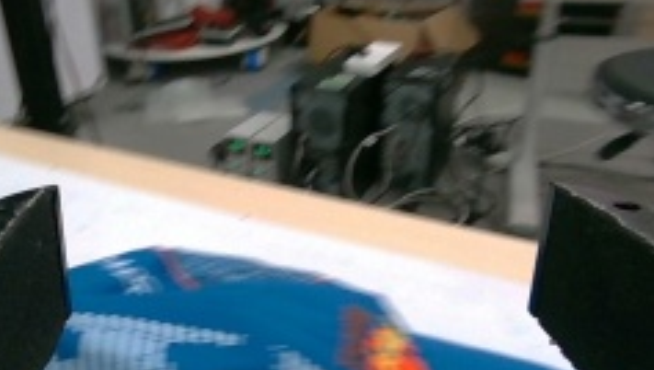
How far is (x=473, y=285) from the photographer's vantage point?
364 millimetres

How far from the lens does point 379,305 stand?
235 mm

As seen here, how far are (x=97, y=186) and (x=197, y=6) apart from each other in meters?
2.798

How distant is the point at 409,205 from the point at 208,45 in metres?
1.580

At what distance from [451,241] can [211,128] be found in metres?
2.015

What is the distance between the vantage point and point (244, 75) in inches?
115.43

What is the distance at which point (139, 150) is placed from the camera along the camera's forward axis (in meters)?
2.165

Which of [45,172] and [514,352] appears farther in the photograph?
[45,172]

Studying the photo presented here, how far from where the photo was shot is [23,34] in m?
1.323

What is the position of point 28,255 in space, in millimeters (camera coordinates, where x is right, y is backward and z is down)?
(-43, -82, 10)

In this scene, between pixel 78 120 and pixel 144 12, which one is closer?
pixel 78 120

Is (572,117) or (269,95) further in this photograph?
(269,95)

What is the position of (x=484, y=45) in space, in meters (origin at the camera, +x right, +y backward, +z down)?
(0.679, -2.786, -0.614)

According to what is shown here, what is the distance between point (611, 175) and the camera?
193.6 cm

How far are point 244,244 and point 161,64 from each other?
109.55 inches

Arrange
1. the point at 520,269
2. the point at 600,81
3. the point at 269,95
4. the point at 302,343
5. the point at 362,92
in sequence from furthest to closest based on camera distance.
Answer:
the point at 269,95 > the point at 362,92 > the point at 600,81 > the point at 520,269 > the point at 302,343

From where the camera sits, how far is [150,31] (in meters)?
2.948

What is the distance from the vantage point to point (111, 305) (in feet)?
0.596

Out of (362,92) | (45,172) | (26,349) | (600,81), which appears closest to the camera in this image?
(26,349)

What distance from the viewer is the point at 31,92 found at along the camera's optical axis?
54.67 inches

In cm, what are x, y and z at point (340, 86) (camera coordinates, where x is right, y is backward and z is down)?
(3.0, -158.6, -25.4)

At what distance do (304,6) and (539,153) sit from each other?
5.824 ft

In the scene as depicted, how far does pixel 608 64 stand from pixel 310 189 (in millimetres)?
894
